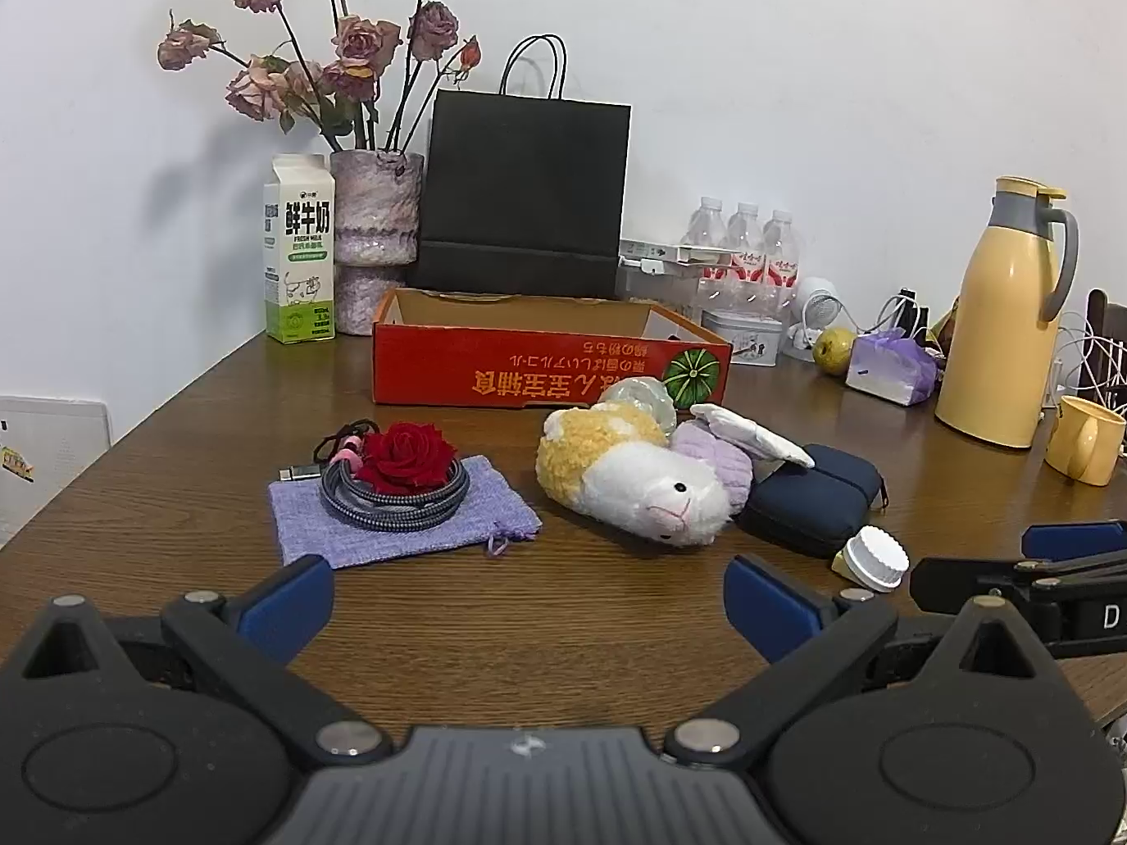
To carry something from the red rose at 406,456 over to the plush hamster, which direction in the camera image does the arm travel, right or left?

right

If the goal is to get the navy pouch nearer the photo's vertical midline, should I tap its right or left side?

right

Pushed sideways the short way to the frame's border, which border does the navy pouch hit, left or right?

right

Quick one: tapping the plush hamster to move it farther from the red rose at 406,456. left or right side, as seen in the image?

left

